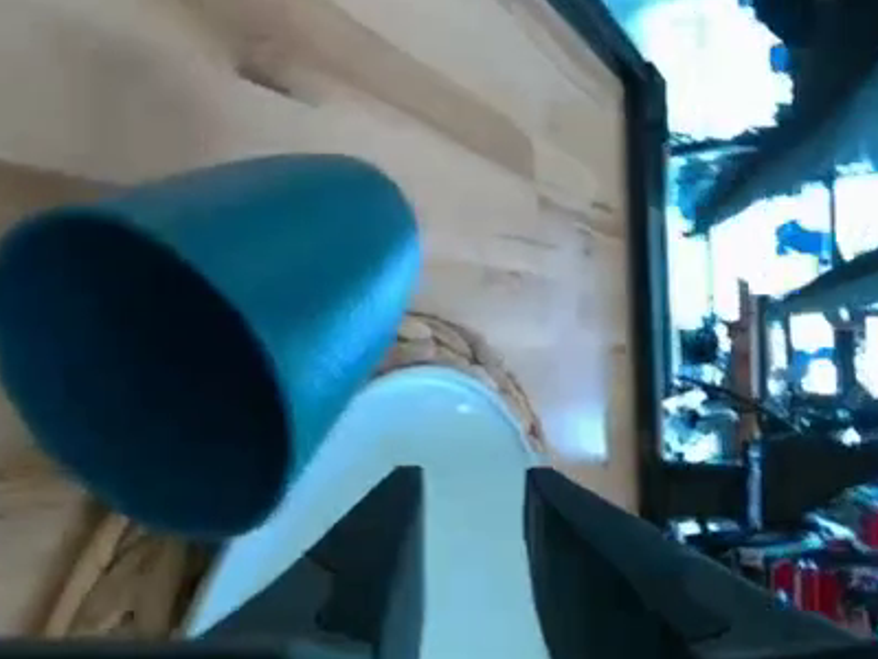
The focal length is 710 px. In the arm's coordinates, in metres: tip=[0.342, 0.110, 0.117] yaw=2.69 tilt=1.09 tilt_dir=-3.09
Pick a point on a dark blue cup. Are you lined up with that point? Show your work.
Dark blue cup: at (183, 387)
Going straight down, the gripper lands at: (181, 490)
Gap right in the picture ≈ 0.011 m
Gap up in the picture ≈ 0.022 m
Picture right, in the arm's axes = (cos(yaw), sin(yaw)) = (cos(2.69), sin(2.69)) = (-0.900, 0.436)
Picture up, in the arm's axes = (-sin(yaw), cos(yaw)) = (-0.436, -0.900)
Move = gap right * picture right + gap up * picture up = 0.011 * (-0.900, 0.436) + 0.022 * (-0.436, -0.900) = (-0.019, -0.015) m
New position = tip + move = (0.342, 0.110) + (-0.019, -0.015) = (0.323, 0.095) m
Distance to move = sqrt((-0.019)^2 + (-0.015)^2) = 0.024 m
Lined up (within 0.02 m)? 0.024 >= 0.02, so no
